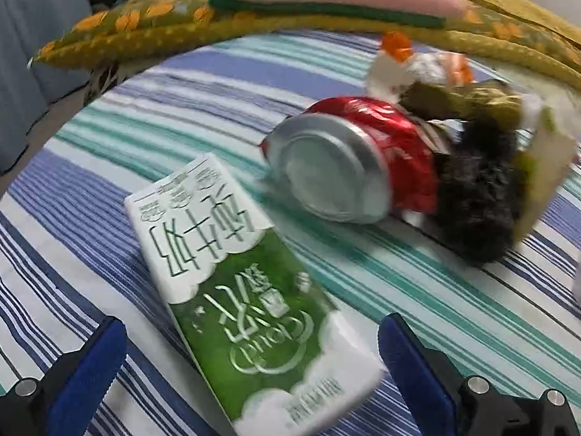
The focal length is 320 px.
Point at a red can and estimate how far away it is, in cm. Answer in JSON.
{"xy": [359, 161], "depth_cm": 12.6}
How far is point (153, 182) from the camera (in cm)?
19.7
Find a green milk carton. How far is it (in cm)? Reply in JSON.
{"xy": [249, 302], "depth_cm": 10.2}
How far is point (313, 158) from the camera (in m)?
0.140
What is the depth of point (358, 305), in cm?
14.0
